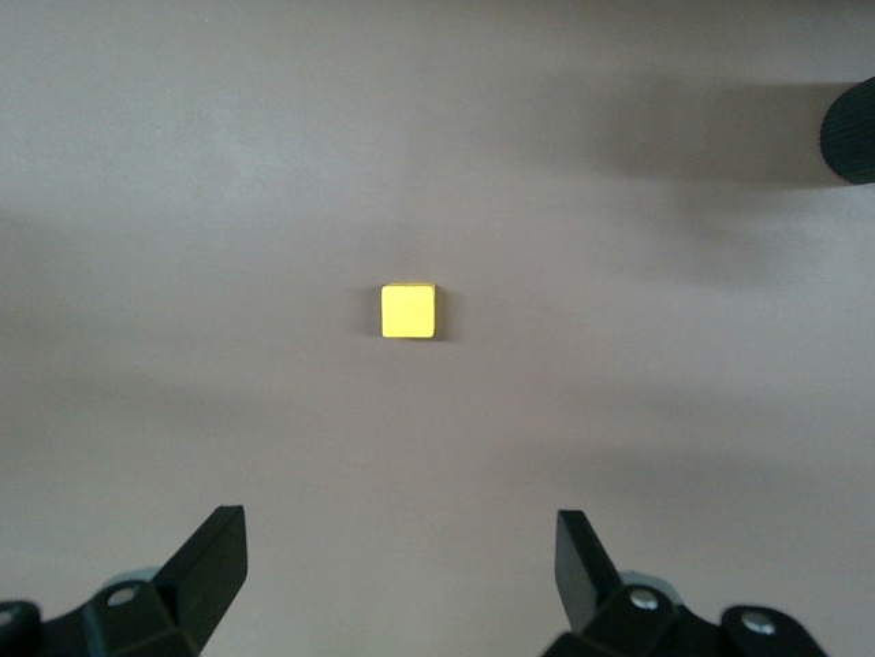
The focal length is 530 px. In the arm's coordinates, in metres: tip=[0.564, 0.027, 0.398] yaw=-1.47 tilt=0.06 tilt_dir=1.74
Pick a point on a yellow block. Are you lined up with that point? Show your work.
Yellow block: pixel (408, 301)
Going straight down, the gripper lands at: (451, 341)
Offset right in the picture ≈ -0.040 m
Offset up in the picture ≈ 0.045 m
Picture right, in the arm's axes = (cos(yaw), sin(yaw)) = (cos(-1.47), sin(-1.47)) = (0.101, -0.995)
Picture up, in the arm's axes = (-sin(yaw), cos(yaw)) = (0.995, 0.101)
Move = offset right * picture right + offset up * picture up = -0.040 * (0.101, -0.995) + 0.045 * (0.995, 0.101) = (0.041, 0.044) m
New position = tip + move = (0.564, 0.027) + (0.041, 0.044) = (0.605, 0.071) m
Length of the move = sqrt(0.041^2 + 0.044^2) = 0.060 m
Lined up (within 0.02 m)? 0.060 >= 0.02, so no
